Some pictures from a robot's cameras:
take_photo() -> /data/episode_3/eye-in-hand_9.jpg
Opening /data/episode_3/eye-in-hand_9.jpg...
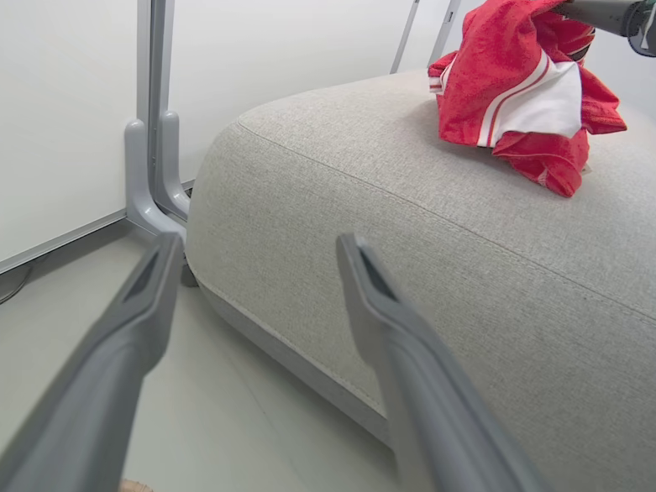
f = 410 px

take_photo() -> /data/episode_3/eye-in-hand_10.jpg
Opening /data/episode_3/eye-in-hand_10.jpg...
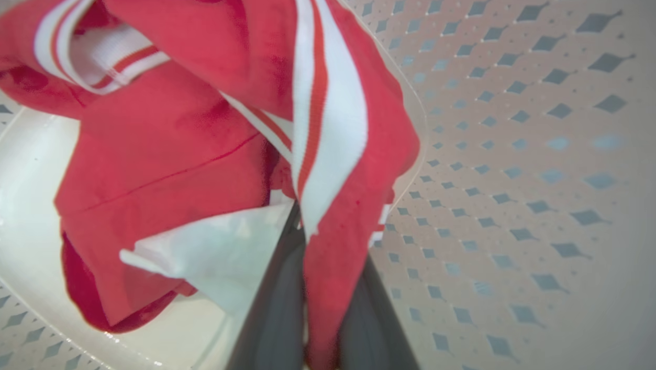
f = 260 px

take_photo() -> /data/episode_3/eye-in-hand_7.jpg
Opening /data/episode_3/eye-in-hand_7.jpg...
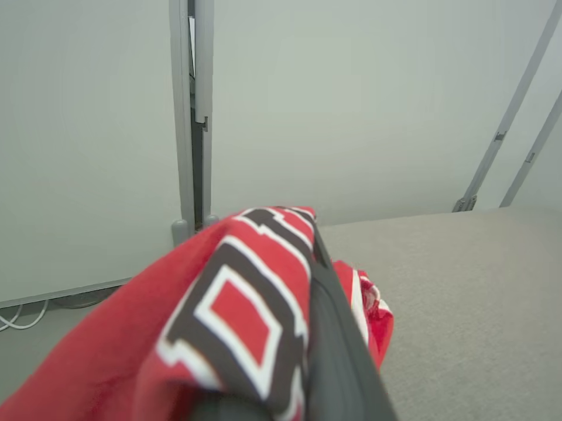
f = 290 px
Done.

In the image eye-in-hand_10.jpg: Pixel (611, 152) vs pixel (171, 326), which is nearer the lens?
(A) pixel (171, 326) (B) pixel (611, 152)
(B) pixel (611, 152)
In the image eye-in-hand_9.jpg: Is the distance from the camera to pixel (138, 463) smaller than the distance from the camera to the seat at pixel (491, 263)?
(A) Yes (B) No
(B) No
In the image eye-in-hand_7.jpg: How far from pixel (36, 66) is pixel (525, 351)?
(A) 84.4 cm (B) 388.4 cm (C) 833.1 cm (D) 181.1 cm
(A) 84.4 cm
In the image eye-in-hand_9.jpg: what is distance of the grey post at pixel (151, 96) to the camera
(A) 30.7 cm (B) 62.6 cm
(B) 62.6 cm
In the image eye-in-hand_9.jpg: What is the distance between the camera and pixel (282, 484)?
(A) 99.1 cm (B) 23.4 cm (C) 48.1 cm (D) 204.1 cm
(C) 48.1 cm
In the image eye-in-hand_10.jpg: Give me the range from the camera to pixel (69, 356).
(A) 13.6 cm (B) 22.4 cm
(A) 13.6 cm
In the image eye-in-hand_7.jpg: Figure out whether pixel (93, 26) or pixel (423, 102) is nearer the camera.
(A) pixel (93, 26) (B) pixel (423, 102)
(A) pixel (93, 26)
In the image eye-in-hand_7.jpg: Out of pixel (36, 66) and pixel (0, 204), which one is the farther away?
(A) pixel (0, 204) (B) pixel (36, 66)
(A) pixel (0, 204)
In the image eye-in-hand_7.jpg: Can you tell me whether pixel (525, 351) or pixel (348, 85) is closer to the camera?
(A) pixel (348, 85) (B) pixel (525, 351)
(B) pixel (525, 351)
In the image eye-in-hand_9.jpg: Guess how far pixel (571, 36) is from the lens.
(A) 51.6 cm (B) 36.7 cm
(B) 36.7 cm
